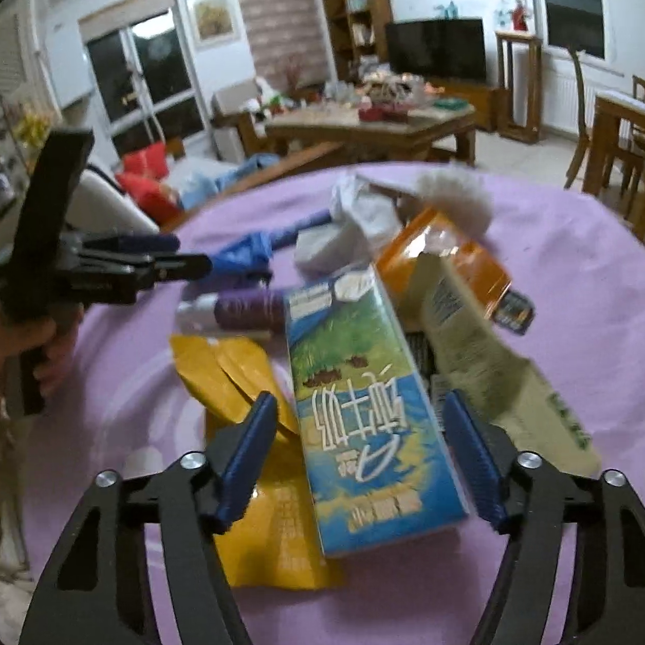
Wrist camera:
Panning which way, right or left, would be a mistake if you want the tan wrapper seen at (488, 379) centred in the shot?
left

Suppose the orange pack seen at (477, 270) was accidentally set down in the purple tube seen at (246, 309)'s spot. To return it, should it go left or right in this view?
right

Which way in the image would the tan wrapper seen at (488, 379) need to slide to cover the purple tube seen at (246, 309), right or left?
left

